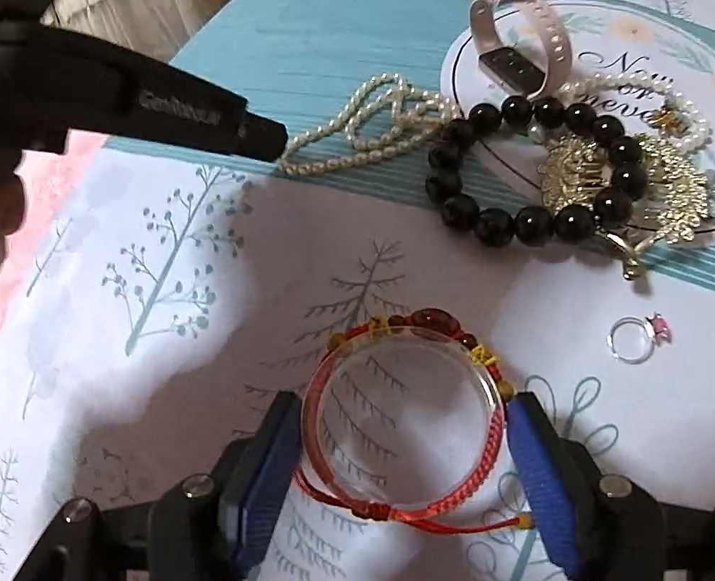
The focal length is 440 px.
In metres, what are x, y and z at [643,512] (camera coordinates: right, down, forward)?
(0.047, 0.038, 0.055)

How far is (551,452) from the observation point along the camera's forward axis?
0.079 meters

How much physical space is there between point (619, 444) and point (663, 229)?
0.080m

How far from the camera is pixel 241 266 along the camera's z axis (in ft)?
0.620

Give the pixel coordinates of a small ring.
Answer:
[635,339]

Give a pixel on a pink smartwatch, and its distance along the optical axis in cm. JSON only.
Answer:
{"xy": [517, 36], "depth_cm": 22.0}

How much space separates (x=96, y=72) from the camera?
67mm

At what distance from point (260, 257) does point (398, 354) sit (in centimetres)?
7.6

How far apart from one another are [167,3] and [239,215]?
1.231 m

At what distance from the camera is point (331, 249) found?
181mm

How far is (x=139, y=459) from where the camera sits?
0.161 meters

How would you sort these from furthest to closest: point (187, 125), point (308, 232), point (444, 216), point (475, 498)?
point (308, 232) → point (444, 216) → point (475, 498) → point (187, 125)

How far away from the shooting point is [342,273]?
6.89 inches

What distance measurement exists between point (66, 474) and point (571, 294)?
0.795ft

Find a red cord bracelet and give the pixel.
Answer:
(403,424)

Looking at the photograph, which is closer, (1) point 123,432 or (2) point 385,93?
(1) point 123,432

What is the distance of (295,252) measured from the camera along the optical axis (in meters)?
0.185

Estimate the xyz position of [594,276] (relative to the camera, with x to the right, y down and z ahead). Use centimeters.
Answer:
(8.9, -0.5, 14.8)

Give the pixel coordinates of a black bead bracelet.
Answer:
(533, 172)

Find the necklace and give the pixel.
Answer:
(374, 129)

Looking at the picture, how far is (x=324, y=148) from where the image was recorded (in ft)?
0.683

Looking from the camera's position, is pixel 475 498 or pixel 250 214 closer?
pixel 475 498
